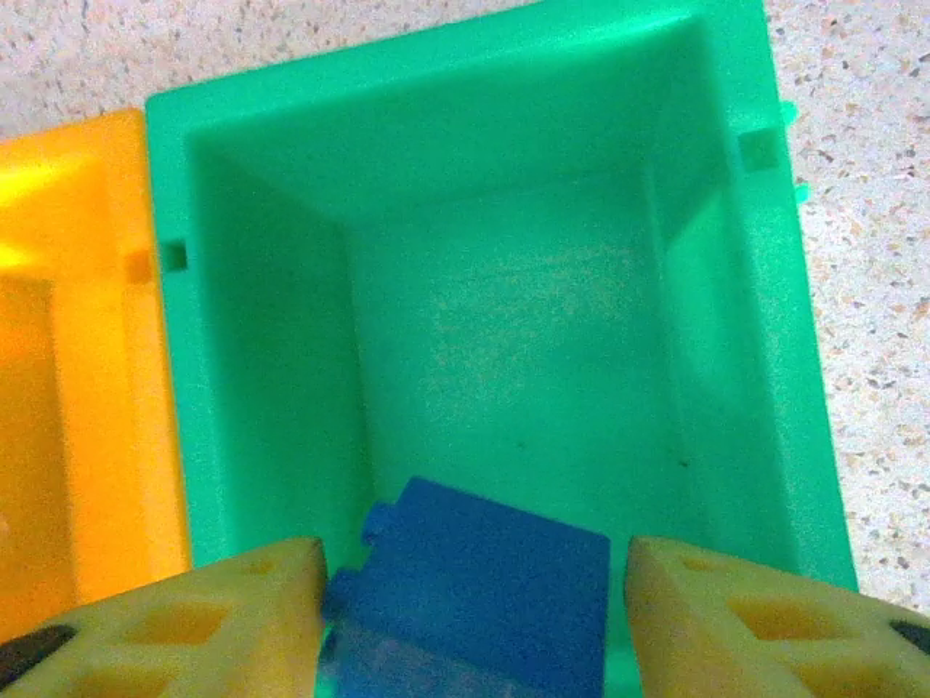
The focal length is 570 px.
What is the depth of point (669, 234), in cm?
15.8
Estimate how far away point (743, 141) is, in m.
0.100
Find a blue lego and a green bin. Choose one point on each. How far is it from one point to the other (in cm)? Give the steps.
Blue lego: at (480, 580), depth ≈ 9.0 cm
Green bin: at (494, 146), depth ≈ 14.7 cm
Difference in the image plane ≈ 9.0 cm
Depth difference = 14.7 - 9.0 = 5.7 cm
Total distance = sqrt(difference in the image plane^2 + depth difference^2) = sqrt(9.0^2 + 5.7^2) = 10.7 cm
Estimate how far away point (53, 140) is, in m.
0.124
